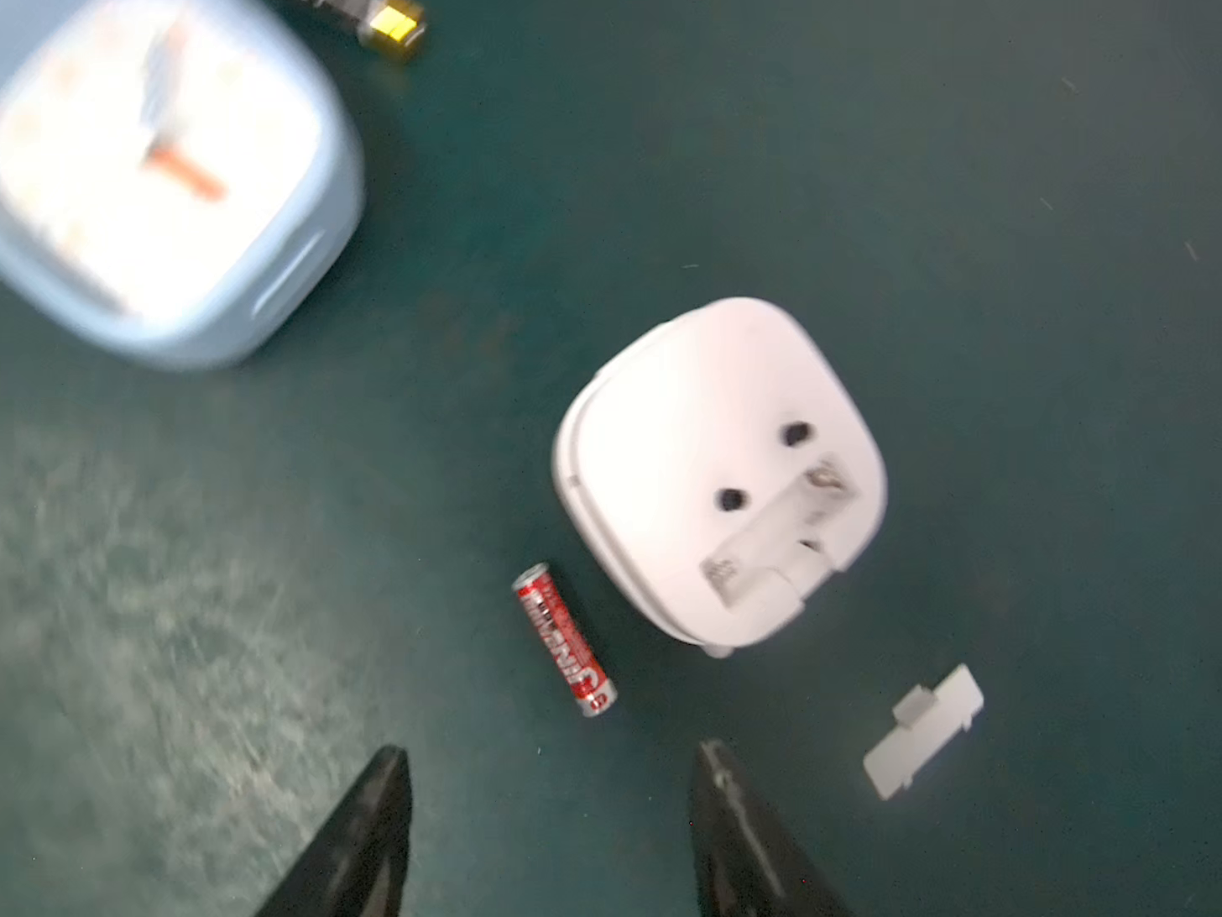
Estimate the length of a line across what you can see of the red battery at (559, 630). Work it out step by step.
Actual size ≈ 5.2 cm
Endpoints: (526, 571), (604, 711)
Size in pixels = √((604 − 526)² + (711 − 571)²) = 160 px
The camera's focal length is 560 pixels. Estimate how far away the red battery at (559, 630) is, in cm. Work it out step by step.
Distance from the camera = focal length × actual size ÷ size in pixels = 560 × 5.2 ÷ 160 = 18.2 cm
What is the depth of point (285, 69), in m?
0.156
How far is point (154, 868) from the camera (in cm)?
16.7
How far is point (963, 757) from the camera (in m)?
0.227
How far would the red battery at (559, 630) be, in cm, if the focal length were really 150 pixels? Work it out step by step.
Distance from the camera = focal length × actual size ÷ size in pixels = 150 × 5.2 ÷ 160 = 4.9 cm
